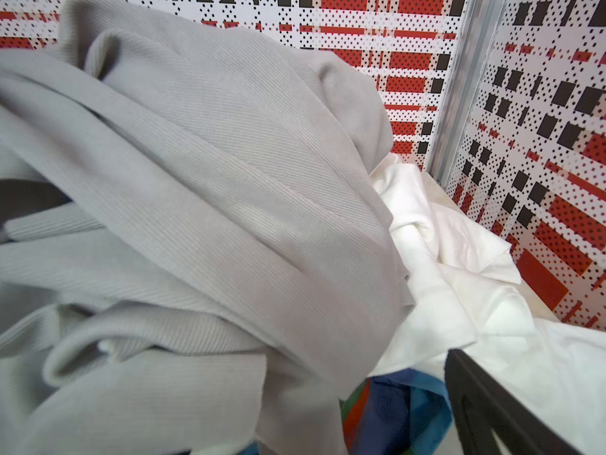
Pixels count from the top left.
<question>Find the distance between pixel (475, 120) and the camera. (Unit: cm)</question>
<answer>Estimated at 38.9 cm.</answer>
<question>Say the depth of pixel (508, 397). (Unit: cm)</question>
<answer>Somewhere near 6.3 cm.</answer>
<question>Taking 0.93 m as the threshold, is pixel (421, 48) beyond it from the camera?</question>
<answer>nope</answer>
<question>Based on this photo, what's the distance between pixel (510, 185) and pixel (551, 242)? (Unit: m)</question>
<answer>I get 0.090 m.</answer>
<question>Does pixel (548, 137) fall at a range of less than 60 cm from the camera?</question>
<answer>yep</answer>
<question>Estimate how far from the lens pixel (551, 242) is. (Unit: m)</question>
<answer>0.275 m.</answer>
